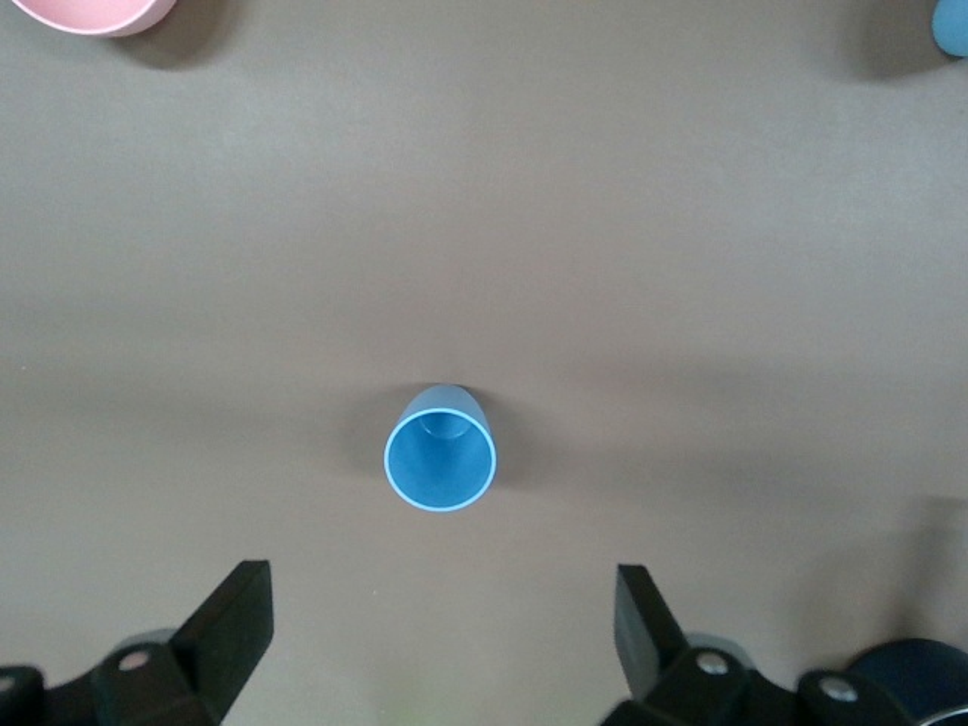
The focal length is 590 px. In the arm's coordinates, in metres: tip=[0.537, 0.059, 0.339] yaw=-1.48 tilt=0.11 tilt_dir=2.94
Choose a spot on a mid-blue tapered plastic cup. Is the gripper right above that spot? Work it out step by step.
Mid-blue tapered plastic cup: at (442, 454)
Spot straight below the gripper: (483, 347)
Offset right in the image ≈ -0.035 m
Offset up in the image ≈ -0.085 m
Image right, in the arm's axes = (cos(yaw), sin(yaw)) = (cos(-1.48), sin(-1.48)) = (0.091, -0.996)
Image up, in the arm's axes = (-sin(yaw), cos(yaw)) = (0.996, 0.091)
Move = offset right * image right + offset up * image up = -0.035 * (0.091, -0.996) + (-0.085) * (0.996, 0.091) = (-0.088, 0.027) m
Goal = tip + move = (0.537, 0.059) + (-0.088, 0.027) = (0.449, 0.086) m
Distance to move = sqrt((-0.088)^2 + 0.027^2) = 0.092 m
Lined up (within 0.02 m)? 0.092 >= 0.02, so no
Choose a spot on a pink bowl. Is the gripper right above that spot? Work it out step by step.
Pink bowl: at (109, 26)
Spot straight below the gripper: (483, 347)
Offset right in the image ≈ -0.249 m
Offset up in the image ≈ 0.239 m
Image right, in the arm's axes = (cos(yaw), sin(yaw)) = (cos(-1.48), sin(-1.48)) = (0.091, -0.996)
Image up, in the arm's axes = (-sin(yaw), cos(yaw)) = (0.996, 0.091)
Move = offset right * image right + offset up * image up = -0.249 * (0.091, -0.996) + 0.239 * (0.996, 0.091) = (0.215, 0.270) m
Goal = tip + move = (0.537, 0.059) + (0.215, 0.270) = (0.752, 0.329) m
Distance to move = sqrt(0.215^2 + 0.270^2) = 0.345 m
Lined up (within 0.02 m)? 0.345 >= 0.02, so no
